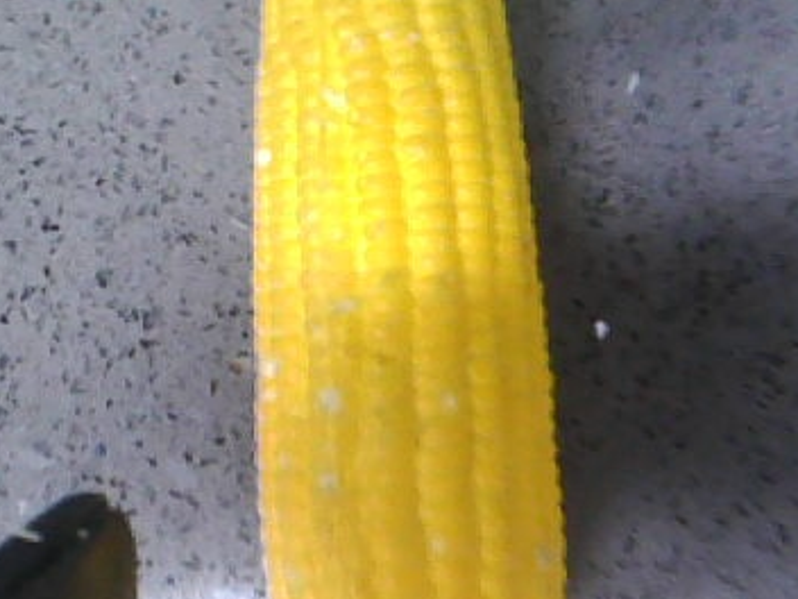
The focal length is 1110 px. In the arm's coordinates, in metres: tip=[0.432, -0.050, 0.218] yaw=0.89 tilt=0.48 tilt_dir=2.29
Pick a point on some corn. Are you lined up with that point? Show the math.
Corn: pixel (406, 418)
Spot straight below the gripper: (479, 506)
Gap right in the image ≈ -0.011 m
Gap up in the image ≈ 0.014 m
Image right, in the arm's axes = (cos(yaw), sin(yaw)) = (cos(0.89), sin(0.89)) = (0.629, 0.777)
Image up, in the arm's axes = (-sin(yaw), cos(yaw)) = (-0.777, 0.629)
Move = gap right · image right + gap up · image up = -0.011 · (0.629, 0.777) + 0.014 · (-0.777, 0.629) = (-0.018, 0.000) m
Goal = tip + move = (0.432, -0.050) + (-0.018, 0.000) = (0.414, -0.050) m
Distance to move = √((-0.018)² + 0.000²) = 0.018 m
Lined up (within 0.02 m)? 0.018 < 0.02, so yes
